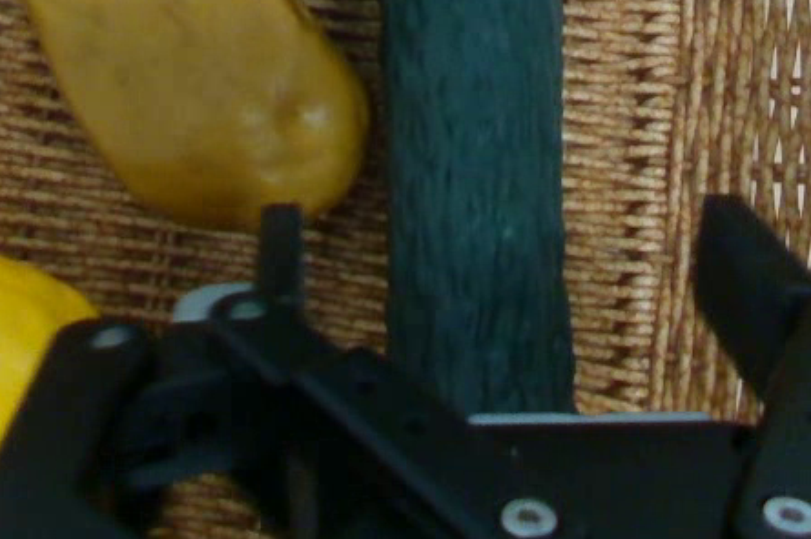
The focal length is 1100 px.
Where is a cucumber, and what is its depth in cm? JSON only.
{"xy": [478, 312], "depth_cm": 19.9}
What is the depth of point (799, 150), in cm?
23.9
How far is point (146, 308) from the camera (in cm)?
25.0
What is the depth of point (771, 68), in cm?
24.9
